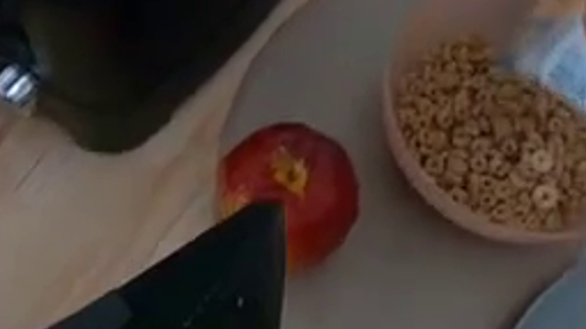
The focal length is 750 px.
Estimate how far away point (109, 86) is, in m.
0.374
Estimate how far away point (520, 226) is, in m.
0.434
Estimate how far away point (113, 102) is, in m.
0.388
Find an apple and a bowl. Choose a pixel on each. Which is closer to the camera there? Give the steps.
Apple: pixel (290, 169), depth ≈ 37.1 cm
Bowl: pixel (479, 8), depth ≈ 47.8 cm
Depths: 37.1 < 47.8
Answer: apple
